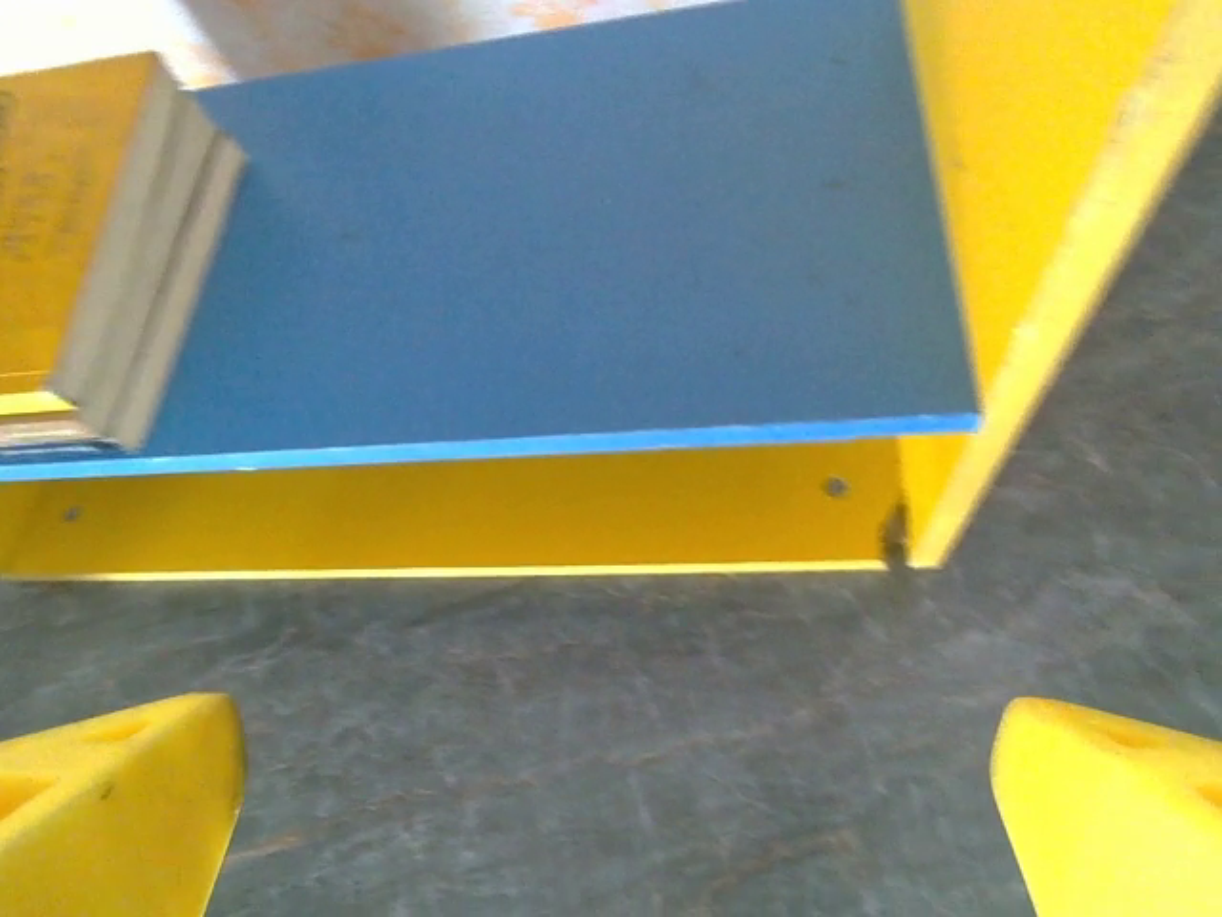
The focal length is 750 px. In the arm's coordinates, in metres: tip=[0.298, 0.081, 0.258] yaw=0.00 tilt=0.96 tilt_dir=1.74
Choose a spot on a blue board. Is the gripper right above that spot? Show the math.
Blue board: pixel (652, 230)
Spot straight below the gripper: (752, 810)
Offset right in the image ≈ -0.011 m
Offset up in the image ≈ 0.178 m
Image right, in the arm's axes = (cos(yaw), sin(yaw)) = (cos(0.00), sin(0.00)) = (1.000, 0.000)
Image up, in the arm's axes = (-sin(yaw), cos(yaw)) = (0.000, 1.000)
Move = offset right × image right + offset up × image up = -0.011 × (1.000, 0.000) + 0.178 × (0.000, 1.000) = (-0.011, 0.178) m
Goal = tip + move = (0.298, 0.081) + (-0.011, 0.178) = (0.287, 0.259) m
Length of the move = √((-0.011)² + 0.178²) = 0.178 m
Lined up (within 0.02 m)? 0.178 ≥ 0.02, so no
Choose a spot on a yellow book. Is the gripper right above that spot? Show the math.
Yellow book: pixel (121, 172)
Spot straight below the gripper: (752, 810)
Offset right in the image ≈ -0.190 m
Offset up in the image ≈ 0.195 m
Image right, in the arm's axes = (cos(yaw), sin(yaw)) = (cos(0.00), sin(0.00)) = (1.000, 0.000)
Image up, in the arm's axes = (-sin(yaw), cos(yaw)) = (0.000, 1.000)
Move = offset right × image right + offset up × image up = -0.190 × (1.000, 0.000) + 0.195 × (0.000, 1.000) = (-0.190, 0.195) m
Goal = tip + move = (0.298, 0.081) + (-0.190, 0.195) = (0.108, 0.276) m
Length of the move = √((-0.190)² + 0.195²) = 0.272 m
Lined up (within 0.02 m)? 0.272 ≥ 0.02, so no
